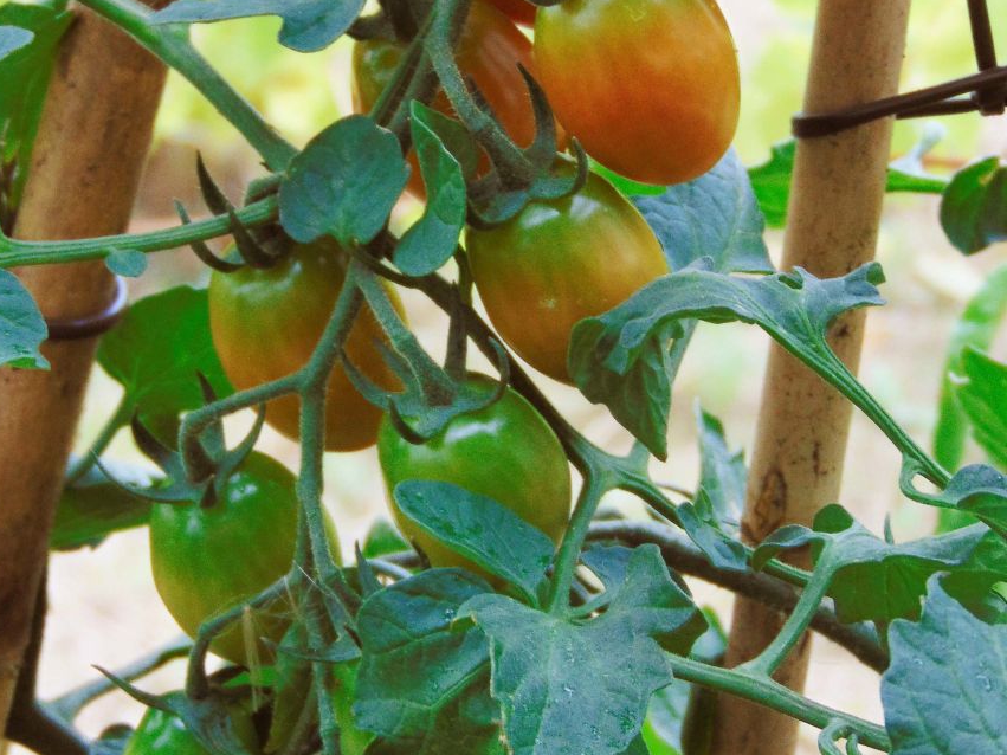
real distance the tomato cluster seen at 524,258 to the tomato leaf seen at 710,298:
37 millimetres
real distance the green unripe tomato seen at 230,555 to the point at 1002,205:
193 millimetres
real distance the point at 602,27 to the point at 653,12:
8 millimetres
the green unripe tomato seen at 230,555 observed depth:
358 millimetres
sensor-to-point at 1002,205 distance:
456 millimetres
